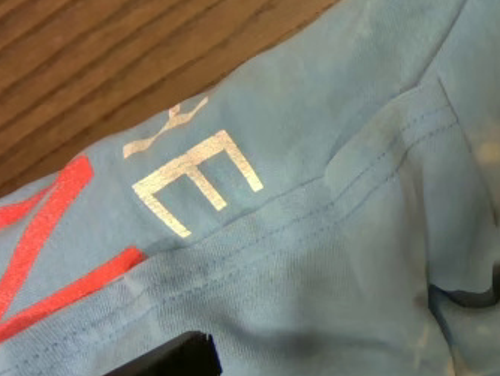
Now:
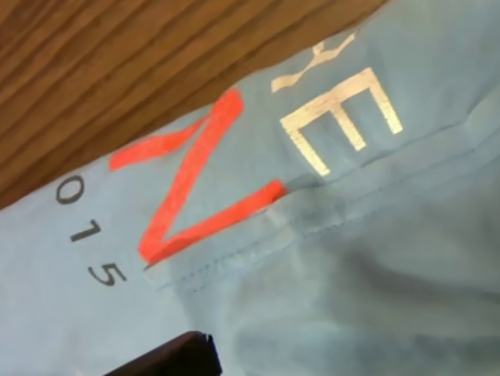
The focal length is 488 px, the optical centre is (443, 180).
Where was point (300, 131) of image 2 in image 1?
[154, 195]
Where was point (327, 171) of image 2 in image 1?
[187, 233]
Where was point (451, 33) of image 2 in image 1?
[301, 95]
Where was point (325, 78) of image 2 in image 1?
[179, 142]
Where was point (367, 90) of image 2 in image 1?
[223, 151]
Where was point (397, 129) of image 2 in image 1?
[258, 187]
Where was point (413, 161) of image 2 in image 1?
[275, 217]
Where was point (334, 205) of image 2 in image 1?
[196, 267]
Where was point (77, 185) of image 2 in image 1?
out of view
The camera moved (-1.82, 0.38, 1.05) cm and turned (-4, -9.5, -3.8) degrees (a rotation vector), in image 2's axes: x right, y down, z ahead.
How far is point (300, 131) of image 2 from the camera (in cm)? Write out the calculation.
In image 1: (154, 195)
Lens distortion: small
Corrected for the turn = (154, 195) rotated by (4, 9.5, 3.8) degrees = (255, 146)
Shift in x = 255 - 300 = -45 px
Pixels from centre = 255 - 443 = -188 px
Depth = (focal length * move right - pixels from centre * move ahead) / shift = (488 * (-1.82) - (-188) * 1.05) / (-45) = (-888.16 - (-197.4)) / (-45) = -690.76 / (-45) = 15.4 cm
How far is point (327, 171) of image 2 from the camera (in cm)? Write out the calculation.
In image 1: (187, 233)
Lens distortion: small
Corrected for the turn = (187, 233) rotated by (4, 9.5, 3.8) degrees = (282, 183)
Shift in x = 282 - 327 = -45 px
Pixels from centre = 282 - 443 = -161 px
Depth = (focal length * move right - pixels from centre * move ahead) / shift = (488 * (-1.82) - (-161) * 1.05) / (-45) = (-888.16 - (-169.05)) / (-45) = -719.11 / (-45) = 16.0 cm
